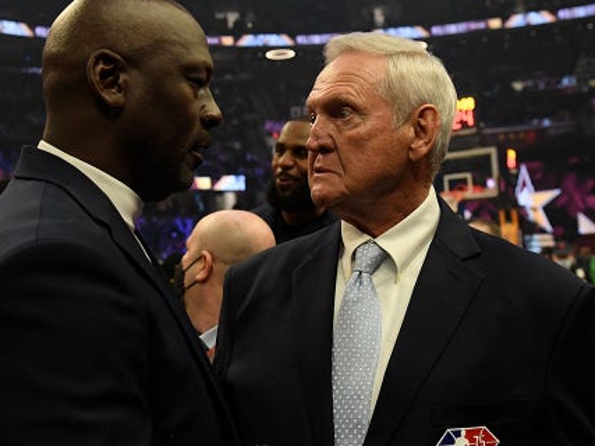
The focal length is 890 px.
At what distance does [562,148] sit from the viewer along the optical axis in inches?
490

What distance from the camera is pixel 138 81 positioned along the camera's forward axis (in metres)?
1.28

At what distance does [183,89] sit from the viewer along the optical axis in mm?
1319

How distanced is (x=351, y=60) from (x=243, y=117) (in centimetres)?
1164

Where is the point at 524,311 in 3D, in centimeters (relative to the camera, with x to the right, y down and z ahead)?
(39, 15, 155)

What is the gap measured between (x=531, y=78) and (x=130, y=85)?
1239cm

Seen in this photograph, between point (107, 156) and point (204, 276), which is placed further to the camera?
point (204, 276)

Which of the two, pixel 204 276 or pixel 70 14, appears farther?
pixel 204 276

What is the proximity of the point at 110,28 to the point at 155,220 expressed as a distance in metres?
10.8

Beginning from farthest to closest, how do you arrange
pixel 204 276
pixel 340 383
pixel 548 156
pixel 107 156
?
pixel 548 156, pixel 204 276, pixel 340 383, pixel 107 156

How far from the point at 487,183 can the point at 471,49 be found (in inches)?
195

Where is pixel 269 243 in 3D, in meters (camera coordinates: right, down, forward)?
(-0.08, 0.06, 2.51)

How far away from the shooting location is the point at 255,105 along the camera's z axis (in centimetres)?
1347

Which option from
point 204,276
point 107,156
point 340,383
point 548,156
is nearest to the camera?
point 107,156

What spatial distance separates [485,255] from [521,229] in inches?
423

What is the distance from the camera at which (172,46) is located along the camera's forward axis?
1308mm

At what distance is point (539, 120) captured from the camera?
1253cm

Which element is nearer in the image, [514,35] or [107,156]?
[107,156]

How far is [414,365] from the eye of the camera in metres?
1.51

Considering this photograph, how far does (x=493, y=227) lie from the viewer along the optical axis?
411cm

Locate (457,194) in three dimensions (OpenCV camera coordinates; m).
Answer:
(1.48, -0.26, 8.30)

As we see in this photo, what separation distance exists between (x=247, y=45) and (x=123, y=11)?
12481 millimetres

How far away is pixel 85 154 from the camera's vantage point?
1.28 m
